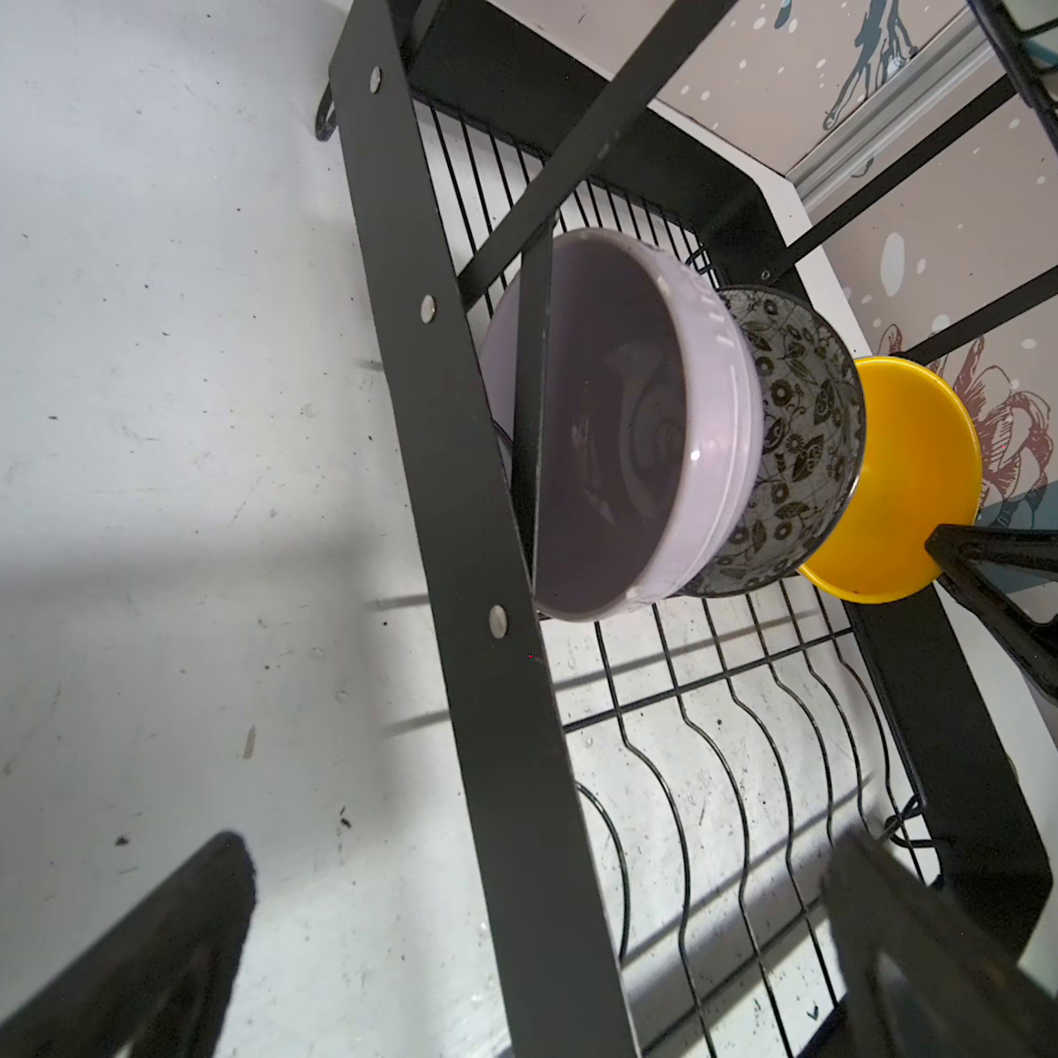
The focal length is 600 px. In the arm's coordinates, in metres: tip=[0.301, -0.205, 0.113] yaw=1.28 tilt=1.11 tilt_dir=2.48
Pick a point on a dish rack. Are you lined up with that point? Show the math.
Dish rack: pixel (677, 740)
Going straight down, the gripper lands at: (315, 873)
Gap right in the picture ~ 0.146 m
Gap up in the picture ~ 0.047 m
Picture right, in the arm's axes = (cos(yaw), sin(yaw)) = (cos(1.28), sin(1.28)) = (0.287, 0.958)
Picture up, in the arm's axes = (-sin(yaw), cos(yaw)) = (-0.958, 0.287)
Move = gap right * picture right + gap up * picture up = 0.146 * (0.287, 0.958) + 0.047 * (-0.958, 0.287) = (-0.003, 0.153) m
Goal = tip + move = (0.301, -0.205) + (-0.003, 0.153) = (0.298, -0.052) m
Length of the move = sqrt((-0.003)**2 + 0.153**2) = 0.153 m
Lined up (within 0.02 m)? 0.153 >= 0.02, so no
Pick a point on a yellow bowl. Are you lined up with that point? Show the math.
Yellow bowl: pixel (919, 487)
Going straight down, the gripper lands at: (315, 873)
Gap right in the picture ~ 0.247 m
Gap up in the picture ~ 0.158 m
Picture right, in the arm's axes = (cos(yaw), sin(yaw)) = (cos(1.28), sin(1.28)) = (0.287, 0.958)
Picture up, in the arm's axes = (-sin(yaw), cos(yaw)) = (-0.958, 0.287)
Move = gap right * picture right + gap up * picture up = 0.247 * (0.287, 0.958) + 0.158 * (-0.958, 0.287) = (-0.080, 0.282) m
Goal = tip + move = (0.301, -0.205) + (-0.080, 0.282) = (0.221, 0.077) m
Length of the move = sqrt((-0.080)**2 + 0.282**2) = 0.293 m
Lined up (within 0.02 m)? 0.293 >= 0.02, so no
